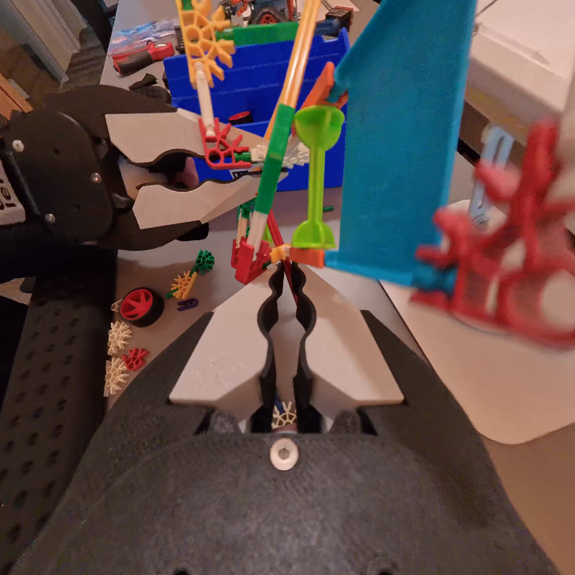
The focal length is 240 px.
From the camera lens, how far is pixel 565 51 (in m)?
0.11

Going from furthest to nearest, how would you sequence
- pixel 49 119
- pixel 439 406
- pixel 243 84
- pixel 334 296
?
pixel 243 84
pixel 49 119
pixel 334 296
pixel 439 406

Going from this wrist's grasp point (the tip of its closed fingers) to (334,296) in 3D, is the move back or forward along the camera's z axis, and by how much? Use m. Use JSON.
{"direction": "back", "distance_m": 0.050}

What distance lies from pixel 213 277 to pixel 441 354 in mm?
256

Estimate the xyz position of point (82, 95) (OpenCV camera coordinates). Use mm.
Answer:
(-112, -105, 132)

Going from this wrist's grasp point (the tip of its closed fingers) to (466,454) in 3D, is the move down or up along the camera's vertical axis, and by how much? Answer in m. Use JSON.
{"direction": "down", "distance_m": 0.052}

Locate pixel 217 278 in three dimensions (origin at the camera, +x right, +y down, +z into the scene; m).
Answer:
(-0.086, -0.012, 0.297)

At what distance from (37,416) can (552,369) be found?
458mm

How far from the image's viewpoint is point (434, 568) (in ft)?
0.12

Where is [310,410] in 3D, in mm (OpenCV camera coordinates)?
(20, 109, 215)

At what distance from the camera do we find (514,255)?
0.277ft

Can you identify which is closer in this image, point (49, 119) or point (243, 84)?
point (49, 119)

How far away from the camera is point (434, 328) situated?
23.2 centimetres

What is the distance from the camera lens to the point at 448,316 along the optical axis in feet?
0.77

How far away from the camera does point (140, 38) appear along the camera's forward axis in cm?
75.5

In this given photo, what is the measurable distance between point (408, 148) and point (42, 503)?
33.1 cm

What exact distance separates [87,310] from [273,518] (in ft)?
1.06

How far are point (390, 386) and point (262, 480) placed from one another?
4.1 cm

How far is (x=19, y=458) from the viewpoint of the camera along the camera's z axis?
0.21m

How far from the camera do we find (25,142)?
0.448 ft

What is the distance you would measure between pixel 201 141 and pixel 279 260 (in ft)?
0.27

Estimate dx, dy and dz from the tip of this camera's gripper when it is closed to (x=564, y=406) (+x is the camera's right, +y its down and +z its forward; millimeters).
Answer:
(219, 109, 38)

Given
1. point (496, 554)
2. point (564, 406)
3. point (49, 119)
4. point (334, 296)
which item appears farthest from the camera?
point (564, 406)

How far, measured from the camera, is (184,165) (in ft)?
0.57

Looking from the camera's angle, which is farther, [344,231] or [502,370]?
[502,370]

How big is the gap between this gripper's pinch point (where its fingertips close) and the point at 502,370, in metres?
0.21

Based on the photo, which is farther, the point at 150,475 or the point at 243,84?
the point at 243,84
